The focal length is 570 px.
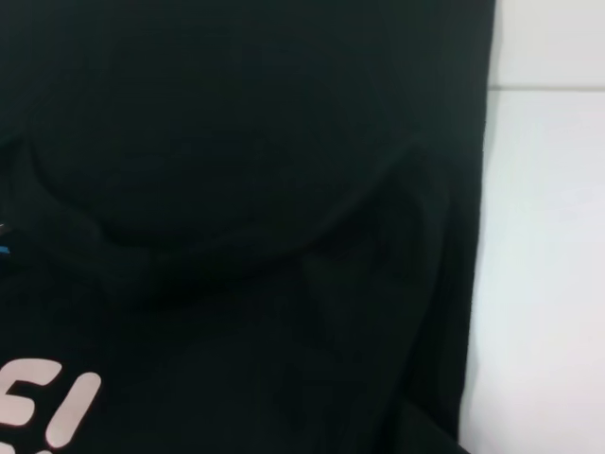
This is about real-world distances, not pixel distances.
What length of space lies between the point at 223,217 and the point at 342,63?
0.13m

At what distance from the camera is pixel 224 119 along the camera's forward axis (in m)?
0.35

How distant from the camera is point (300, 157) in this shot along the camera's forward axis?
1.064 feet

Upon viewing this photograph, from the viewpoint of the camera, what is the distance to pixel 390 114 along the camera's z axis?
326 mm

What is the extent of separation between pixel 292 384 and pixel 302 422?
0.057 feet

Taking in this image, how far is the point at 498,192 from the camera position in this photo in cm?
28.4

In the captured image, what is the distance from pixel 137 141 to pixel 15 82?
0.14 m

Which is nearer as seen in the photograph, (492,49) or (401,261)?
(401,261)

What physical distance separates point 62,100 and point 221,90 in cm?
11.9

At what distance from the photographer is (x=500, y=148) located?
0.30 m

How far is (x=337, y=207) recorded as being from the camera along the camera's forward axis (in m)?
0.30

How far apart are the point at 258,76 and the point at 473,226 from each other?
0.17 m

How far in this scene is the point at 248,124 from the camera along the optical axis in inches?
13.72

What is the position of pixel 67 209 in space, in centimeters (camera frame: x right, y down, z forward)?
(-14.0, -1.1, 33.4)

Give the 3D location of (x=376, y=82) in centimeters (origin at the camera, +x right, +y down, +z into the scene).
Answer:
(4.1, -8.7, 34.2)

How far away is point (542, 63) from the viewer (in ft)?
1.06

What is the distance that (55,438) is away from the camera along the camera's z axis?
259 millimetres

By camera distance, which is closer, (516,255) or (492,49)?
(516,255)

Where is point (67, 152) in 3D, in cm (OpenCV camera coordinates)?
(-15.5, -4.9, 37.2)

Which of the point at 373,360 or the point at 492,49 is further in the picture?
the point at 492,49

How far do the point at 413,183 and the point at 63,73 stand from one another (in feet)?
0.91
